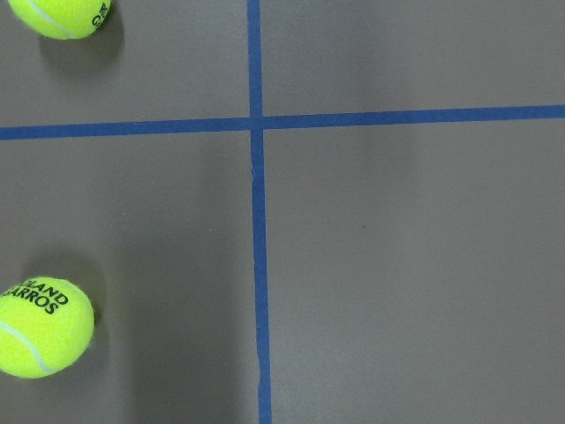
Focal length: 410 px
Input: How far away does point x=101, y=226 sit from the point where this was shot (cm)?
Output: 32.4 cm
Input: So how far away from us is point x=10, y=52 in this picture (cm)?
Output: 32.5 cm
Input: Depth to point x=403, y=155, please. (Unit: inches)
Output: 12.6 in
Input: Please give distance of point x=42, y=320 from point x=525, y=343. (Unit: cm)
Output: 35.2 cm
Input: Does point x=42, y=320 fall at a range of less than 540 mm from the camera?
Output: Yes
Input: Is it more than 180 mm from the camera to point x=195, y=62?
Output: Yes
